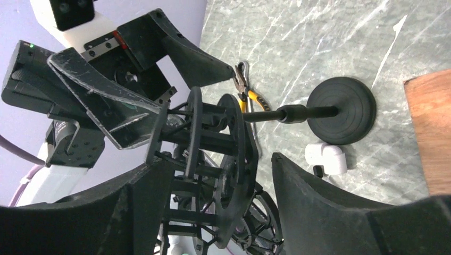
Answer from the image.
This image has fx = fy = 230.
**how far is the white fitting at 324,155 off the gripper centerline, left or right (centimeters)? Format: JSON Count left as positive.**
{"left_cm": -15.7}

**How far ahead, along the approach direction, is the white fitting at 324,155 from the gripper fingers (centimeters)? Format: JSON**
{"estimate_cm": 12.0}

